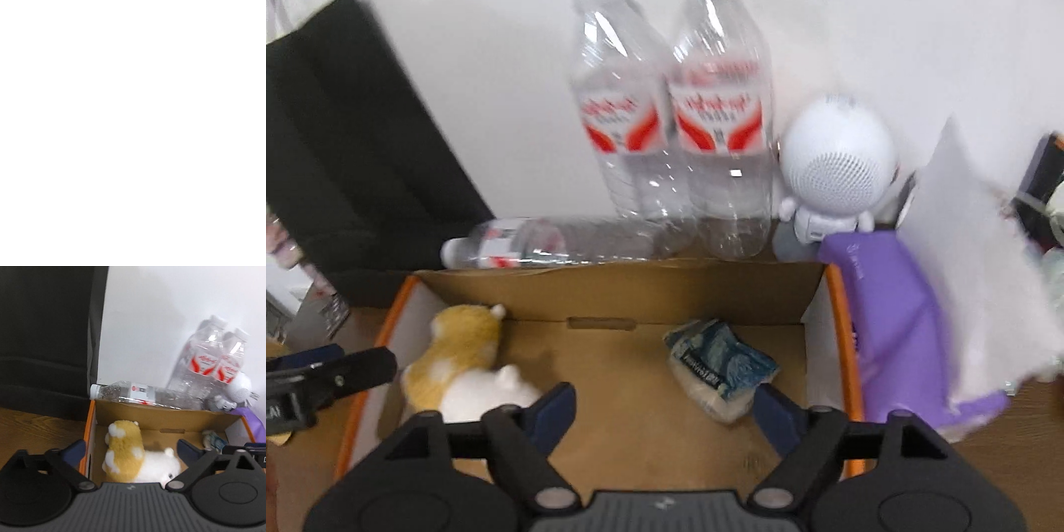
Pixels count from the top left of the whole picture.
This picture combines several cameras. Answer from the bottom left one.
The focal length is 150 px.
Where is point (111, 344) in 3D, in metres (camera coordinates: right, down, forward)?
(-0.045, -0.113, 0.302)

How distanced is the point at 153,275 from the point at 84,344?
0.17m

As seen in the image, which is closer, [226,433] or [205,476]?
[205,476]

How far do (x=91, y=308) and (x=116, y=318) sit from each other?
12.7 cm

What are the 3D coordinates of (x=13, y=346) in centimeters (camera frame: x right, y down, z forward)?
(-18.0, -8.0, 16.7)

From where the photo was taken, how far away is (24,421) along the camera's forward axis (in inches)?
9.62

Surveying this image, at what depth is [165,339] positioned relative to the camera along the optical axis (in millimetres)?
291

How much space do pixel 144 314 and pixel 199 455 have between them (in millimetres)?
254

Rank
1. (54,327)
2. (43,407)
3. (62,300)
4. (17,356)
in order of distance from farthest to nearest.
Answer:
(43,407) > (17,356) > (54,327) > (62,300)

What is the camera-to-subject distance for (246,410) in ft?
0.99

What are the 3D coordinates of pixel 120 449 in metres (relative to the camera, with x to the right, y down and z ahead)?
(-0.017, 0.068, 0.198)

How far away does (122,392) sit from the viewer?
0.27m

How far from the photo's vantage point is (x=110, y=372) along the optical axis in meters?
0.36

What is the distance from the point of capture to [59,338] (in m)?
0.17

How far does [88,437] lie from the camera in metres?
0.19

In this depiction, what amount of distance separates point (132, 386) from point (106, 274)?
0.21 metres

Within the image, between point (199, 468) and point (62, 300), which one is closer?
point (199, 468)

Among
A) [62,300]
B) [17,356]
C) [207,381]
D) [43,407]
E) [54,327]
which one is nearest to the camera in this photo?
[62,300]

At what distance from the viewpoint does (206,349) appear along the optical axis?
25.2 cm

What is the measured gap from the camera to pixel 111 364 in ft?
1.12

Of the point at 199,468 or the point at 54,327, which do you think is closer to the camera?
the point at 199,468

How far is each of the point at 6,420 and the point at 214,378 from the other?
449mm

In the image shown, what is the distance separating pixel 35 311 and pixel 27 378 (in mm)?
116
